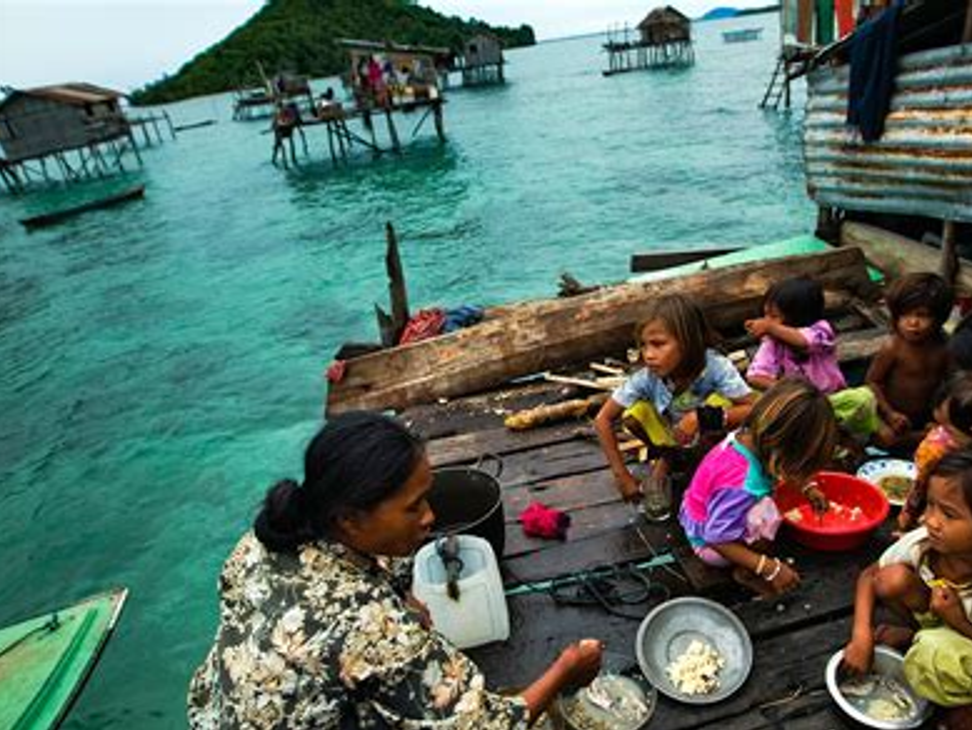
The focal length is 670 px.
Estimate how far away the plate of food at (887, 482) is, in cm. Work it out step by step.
Endpoints: (855, 473), (916, 473)
Physical span ~ 33.7 cm
Apparent span = 916 - 855 = 61 px
Distance = focal length * physical span / apparent span = 670 * 33.7 / 61 = 370.1 cm
